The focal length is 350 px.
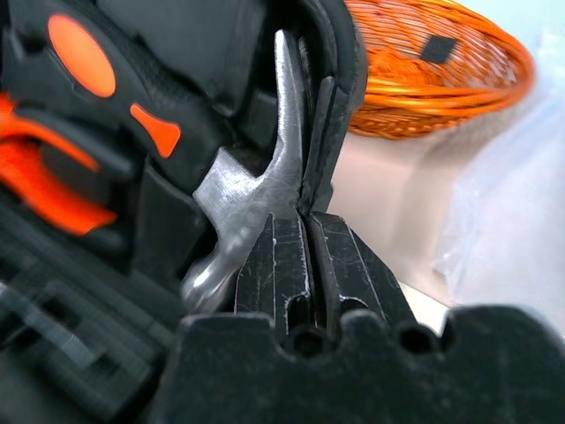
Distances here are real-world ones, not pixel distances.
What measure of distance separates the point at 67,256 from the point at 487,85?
34.0 cm

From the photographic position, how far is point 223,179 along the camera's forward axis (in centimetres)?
12.2

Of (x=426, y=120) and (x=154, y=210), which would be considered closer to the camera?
(x=154, y=210)

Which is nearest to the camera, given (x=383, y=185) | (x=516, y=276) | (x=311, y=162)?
(x=311, y=162)

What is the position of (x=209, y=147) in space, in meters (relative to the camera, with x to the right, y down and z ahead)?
(-0.024, -0.022, 0.120)

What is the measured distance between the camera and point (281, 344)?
0.206 feet

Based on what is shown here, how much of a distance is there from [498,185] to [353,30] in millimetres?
241

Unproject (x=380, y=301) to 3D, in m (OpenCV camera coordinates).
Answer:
(0.020, 0.017, 0.067)

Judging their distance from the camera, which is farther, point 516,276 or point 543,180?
point 543,180

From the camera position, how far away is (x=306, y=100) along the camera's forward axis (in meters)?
0.11

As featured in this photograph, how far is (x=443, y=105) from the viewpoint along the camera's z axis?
9.33 inches

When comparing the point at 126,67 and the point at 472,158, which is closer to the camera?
the point at 126,67

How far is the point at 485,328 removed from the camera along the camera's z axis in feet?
0.19

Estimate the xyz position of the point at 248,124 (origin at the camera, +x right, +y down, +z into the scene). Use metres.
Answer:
(-0.010, -0.030, 0.120)

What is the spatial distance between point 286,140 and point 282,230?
0.112 feet

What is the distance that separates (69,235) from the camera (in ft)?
0.53

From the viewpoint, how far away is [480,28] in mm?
307

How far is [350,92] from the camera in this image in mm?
98

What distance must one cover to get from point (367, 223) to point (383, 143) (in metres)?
0.10

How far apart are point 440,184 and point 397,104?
0.09m

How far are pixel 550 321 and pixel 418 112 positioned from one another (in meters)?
0.15

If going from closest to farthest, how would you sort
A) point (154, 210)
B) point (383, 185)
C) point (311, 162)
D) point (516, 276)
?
point (311, 162), point (154, 210), point (516, 276), point (383, 185)

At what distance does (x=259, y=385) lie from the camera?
0.168ft
